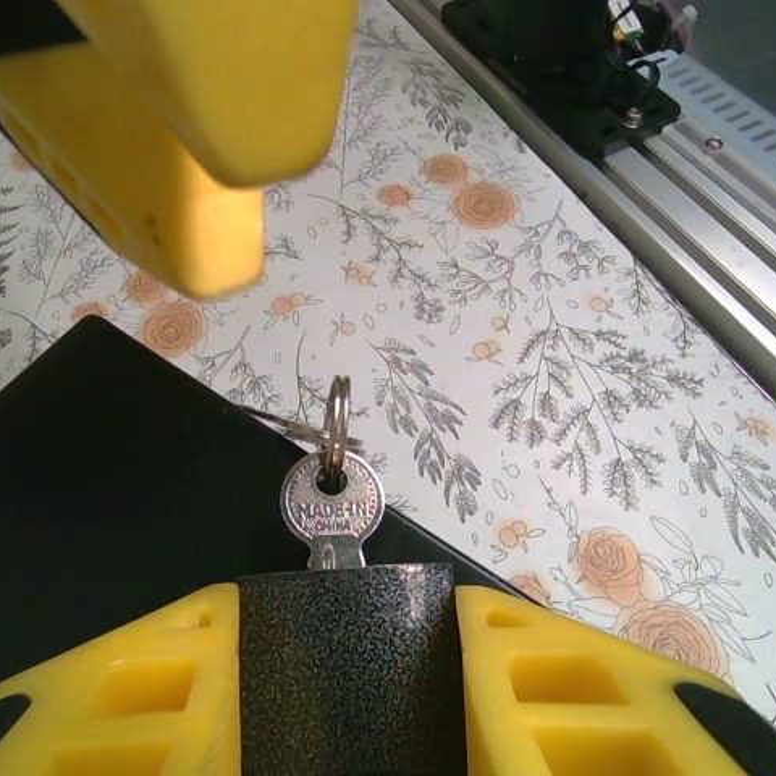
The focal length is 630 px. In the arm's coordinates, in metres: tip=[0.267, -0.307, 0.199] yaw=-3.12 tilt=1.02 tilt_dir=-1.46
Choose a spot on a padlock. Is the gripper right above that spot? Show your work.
Padlock: at (341, 663)
Going straight down, the gripper lands at: (350, 619)
Offset right in the image ≈ 0.000 m
Offset up in the image ≈ -0.008 m
Image right, in the arm's axes = (cos(yaw), sin(yaw)) = (cos(-3.12), sin(-3.12)) = (-1.000, -0.022)
Image up, in the arm's axes = (-sin(yaw), cos(yaw)) = (0.022, -1.000)
Move = offset right × image right + offset up × image up = 0.000 × (-1.000, -0.022) + (-0.008) × (0.022, -1.000) = (0.000, 0.008) m
New position = tip + move = (0.267, -0.307) + (0.000, 0.008) = (0.267, -0.299) m
Distance to move = √(0.000² + 0.008²) = 0.008 m
Lined up (within 0.02 m)? 0.008 < 0.02, so yes
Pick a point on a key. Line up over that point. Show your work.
Key: at (330, 505)
Going straight down, the gripper lands at: (350, 619)
Offset right in the image ≈ -0.002 m
Offset up in the image ≈ 0.015 m
Image right, in the arm's axes = (cos(yaw), sin(yaw)) = (cos(-3.12), sin(-3.12)) = (-1.000, -0.022)
Image up, in the arm's axes = (-sin(yaw), cos(yaw)) = (0.022, -1.000)
Move = offset right × image right + offset up × image up = -0.002 × (-1.000, -0.022) + 0.015 × (0.022, -1.000) = (0.002, -0.015) m
New position = tip + move = (0.267, -0.307) + (0.002, -0.015) = (0.269, -0.322) m
Distance to move = √(0.002² + (-0.015)²) = 0.015 m
Lined up before moving (within 0.02 m)? 0.015 < 0.02, so yes
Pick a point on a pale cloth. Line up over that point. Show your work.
Pale cloth: at (576, 372)
Going straight down, the gripper lands at: (350, 619)
Offset right in the image ≈ 0.091 m
Offset up in the image ≈ 0.155 m
Image right, in the arm's axes = (cos(yaw), sin(yaw)) = (cos(-3.12), sin(-3.12)) = (-1.000, -0.022)
Image up, in the arm's axes = (-sin(yaw), cos(yaw)) = (0.022, -1.000)
Move = offset right × image right + offset up × image up = 0.091 × (-1.000, -0.022) + 0.155 × (0.022, -1.000) = (-0.088, -0.157) m
New position = tip + move = (0.267, -0.307) + (-0.088, -0.157) = (0.179, -0.464) m
Distance to move = √((-0.088)² + (-0.157)²) = 0.180 m
Lined up before moving (within 0.02 m)? 0.180 ≥ 0.02, so no
